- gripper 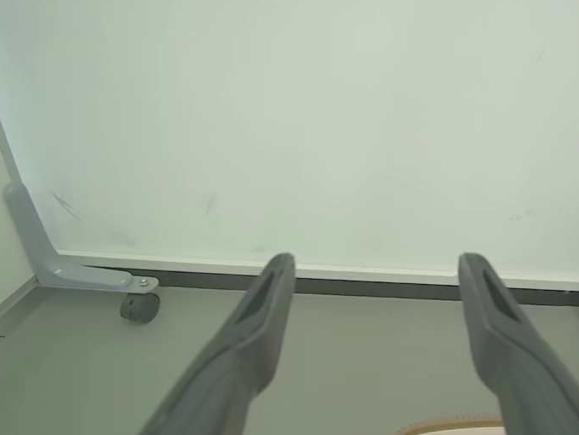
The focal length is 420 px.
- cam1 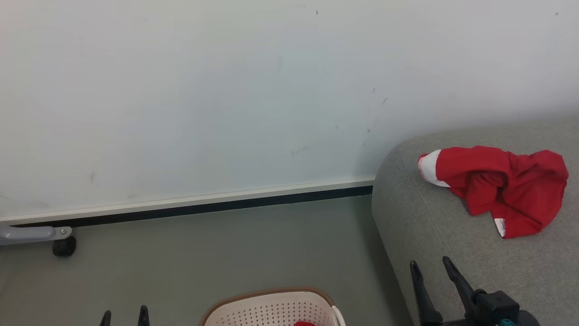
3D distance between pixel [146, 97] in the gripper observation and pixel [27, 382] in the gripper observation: 472 mm
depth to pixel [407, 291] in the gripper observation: 803 mm
